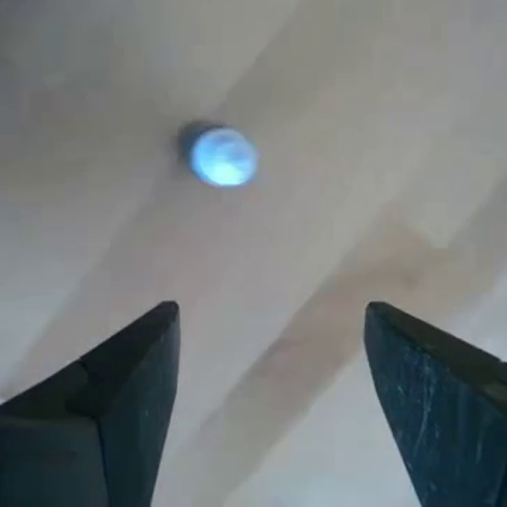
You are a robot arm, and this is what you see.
**Question:** Depth reading at the white cap located at (224, 154)? Report lengths in centimetres.
**Answer:** about 16 centimetres

